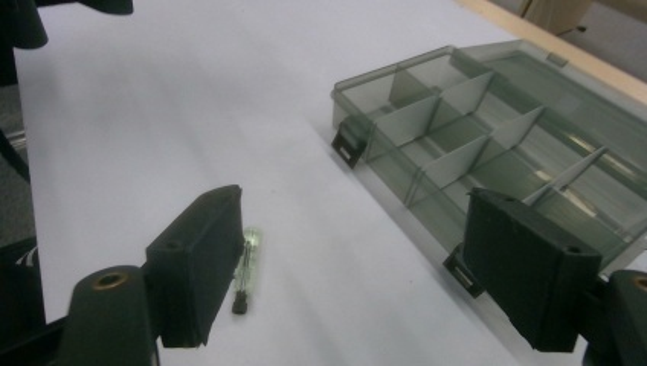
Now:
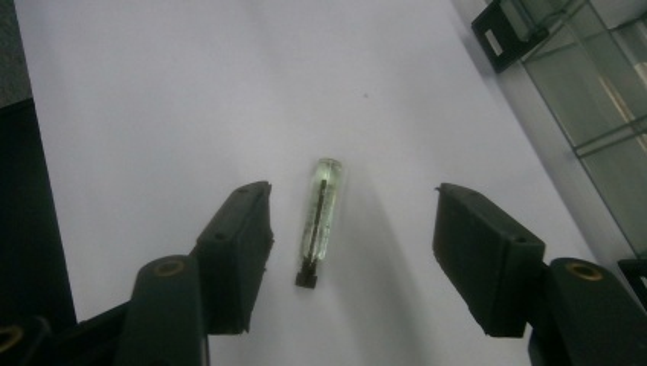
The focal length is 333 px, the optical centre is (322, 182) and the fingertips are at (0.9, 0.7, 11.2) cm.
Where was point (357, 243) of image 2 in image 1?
[278, 285]
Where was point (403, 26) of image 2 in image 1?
[291, 149]
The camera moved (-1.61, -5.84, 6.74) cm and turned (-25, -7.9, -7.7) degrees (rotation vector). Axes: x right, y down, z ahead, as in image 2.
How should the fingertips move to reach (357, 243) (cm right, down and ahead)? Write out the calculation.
Match in image 1: (278, 285)
Lens distortion: small
Corrected for the turn = (278, 285) rotated by (25, 7.9, 7.7) degrees = (322, 133)
Shift in y = 133 - 243 = -110 px
Pixels from centre = 133 - 182 = -49 px
Depth = (focal length · move down - pixels from centre · move ahead) / shift = (333 · (-5.84) - (-49) · 6.74) / (-110) = (-1944.72 - (-330.26)) / (-110) = -1614.46 / (-110) = 14.7 cm
Right of the camera = (x - centre x) · depth / focal length = (357 - 322) · 14.7 / 333 = 1.5 cm
Down from the camera = (y - centre y) · depth / focal length = (243 - 182) · 14.7 / 333 = 2.7 cm
Offset = (right, down, depth) - fingertips = (1.5, 2.7, 14.7) - (0.9, 0.7, 11.2) = (0.6, 2.0, 3.5) cm
Between the fingers? no
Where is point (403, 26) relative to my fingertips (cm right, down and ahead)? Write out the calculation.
Match in image 1: (291, 149)
Lens distortion: small
Corrected for the turn = (291, 149) rotated by (25, 7.9, 7.7) degrees = (353, -16)
Shift in x = 353 - 403 = -50 px
Pixels from centre = 353 - 322 = 31 px
Depth = (focal length · move right - pixels from centre · move ahead) / shift = (333 · (-1.61) - 31 · 6.74) / (-50) = (-536.13 - 208.94) / (-50) = -745.07 / (-50) = 14.9 cm
Right of the camera = (x - centre x) · depth / focal length = (403 - 322) · 14.9 / 333 = 3.6 cm
Down from the camera = (y - centre y) · depth / focal length = (26 - 182) · 14.9 / 333 = -7.0 cm
Offset = (right, down, depth) - fingertips = (3.6, -7.0, 14.9) - (0.9, 0.7, 11.2) = (2.7, -7.7, 3.7) cm
Between the fingers? no
